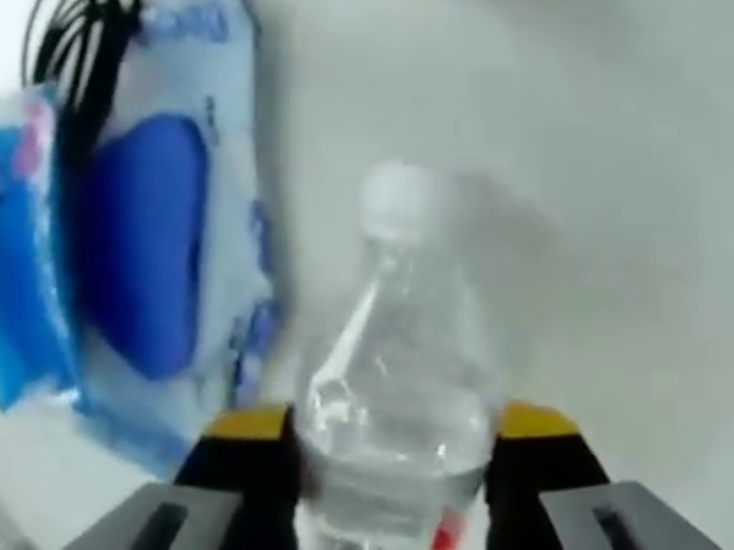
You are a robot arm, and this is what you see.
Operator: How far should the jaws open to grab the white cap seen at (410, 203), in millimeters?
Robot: 31 mm
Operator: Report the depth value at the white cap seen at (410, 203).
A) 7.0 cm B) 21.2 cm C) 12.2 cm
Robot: C
